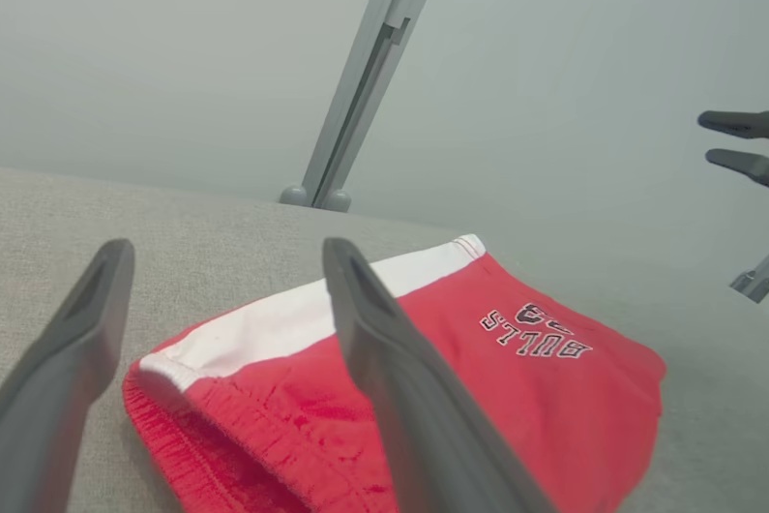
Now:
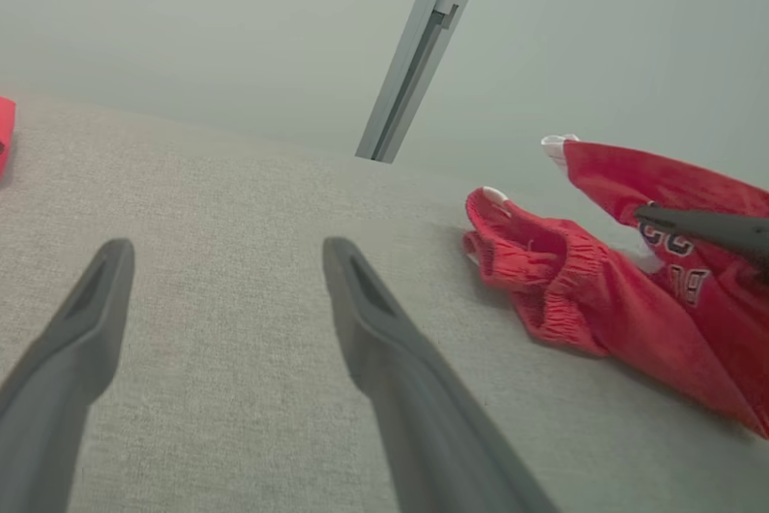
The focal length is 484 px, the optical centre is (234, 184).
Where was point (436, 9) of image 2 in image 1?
[386, 22]
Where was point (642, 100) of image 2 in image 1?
[594, 113]
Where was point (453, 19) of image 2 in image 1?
[404, 34]
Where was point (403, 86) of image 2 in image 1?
[352, 107]
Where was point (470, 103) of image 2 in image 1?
[422, 122]
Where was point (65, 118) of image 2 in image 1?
out of view
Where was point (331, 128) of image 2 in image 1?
[274, 155]
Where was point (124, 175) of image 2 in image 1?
[3, 311]
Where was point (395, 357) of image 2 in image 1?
on the gripper
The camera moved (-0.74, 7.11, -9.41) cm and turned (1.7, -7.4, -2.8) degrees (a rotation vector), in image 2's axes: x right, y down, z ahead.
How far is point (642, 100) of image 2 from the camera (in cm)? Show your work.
Same point in image 1: (594, 113)
Lens distortion: too large to triangulate
Estimated depth ~ 70.7 cm
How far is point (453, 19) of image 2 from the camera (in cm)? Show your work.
Same point in image 1: (404, 34)
Lens distortion: small
Corrected for the turn = (404, 34) rotated by (-1.7, 7.4, 2.8) degrees = (483, 52)
Shift in y = 52 - 19 = 33 px
Pixels from centre = 52 - 184 = -132 px
Depth = (focal length * move down - pixels from centre * move ahead) / shift = (484 * 7.11 - (-132) * (-9.41)) / 33 = (3441.24 - 1242.12) / 33 = 2199.12 / 33 = 66.6 cm
